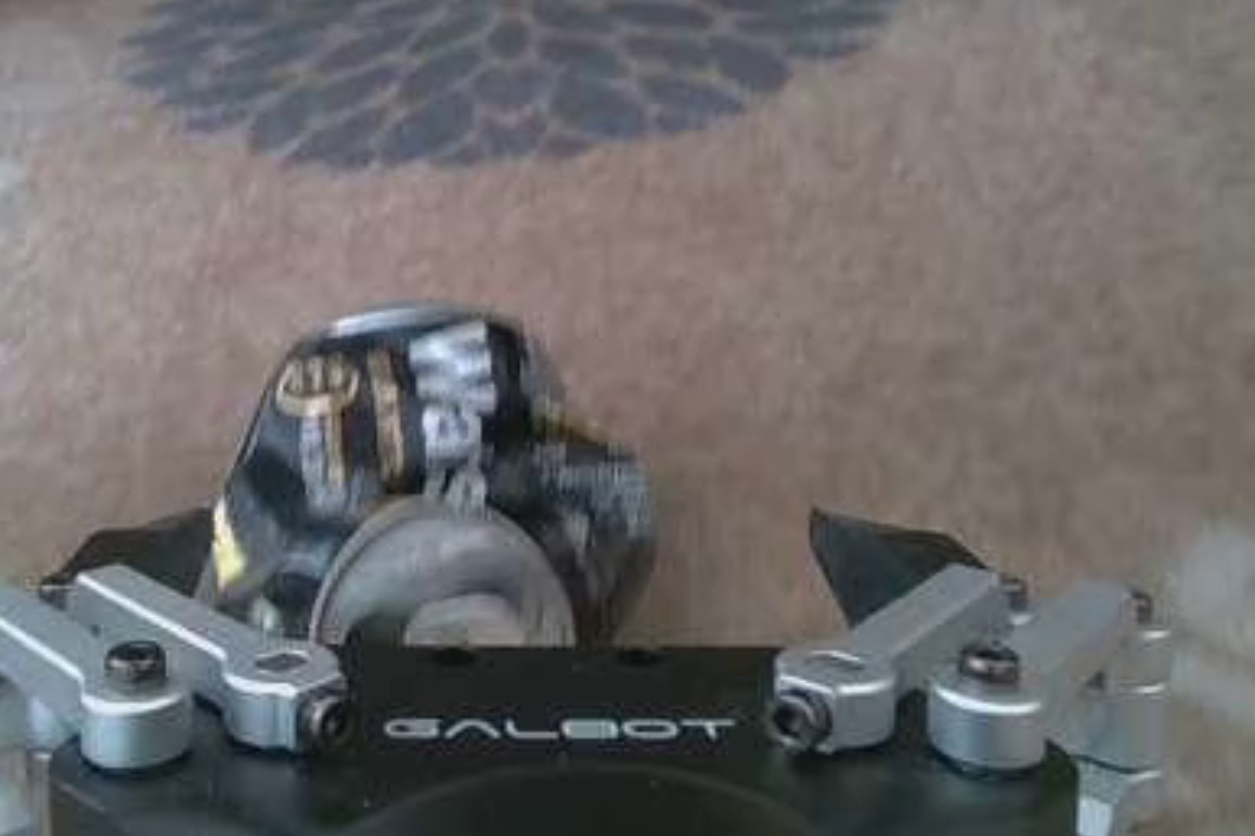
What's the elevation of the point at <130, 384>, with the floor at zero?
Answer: 0.0 centimeters
